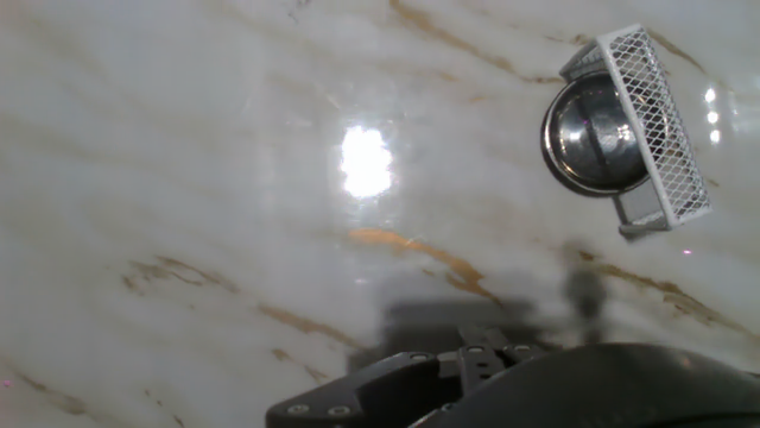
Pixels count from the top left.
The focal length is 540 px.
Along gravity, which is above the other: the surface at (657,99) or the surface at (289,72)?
The surface at (657,99).
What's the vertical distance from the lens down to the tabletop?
Roughly 0.350 metres.
